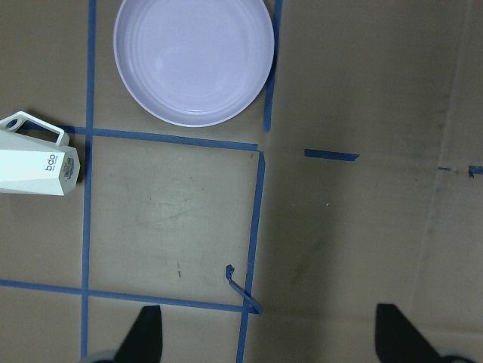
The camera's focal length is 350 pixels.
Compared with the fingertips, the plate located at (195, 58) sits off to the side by 7.5 centimetres to the left.
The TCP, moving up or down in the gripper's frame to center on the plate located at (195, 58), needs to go 18.6 centimetres up.
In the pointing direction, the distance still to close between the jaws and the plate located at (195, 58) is 31.3 centimetres.
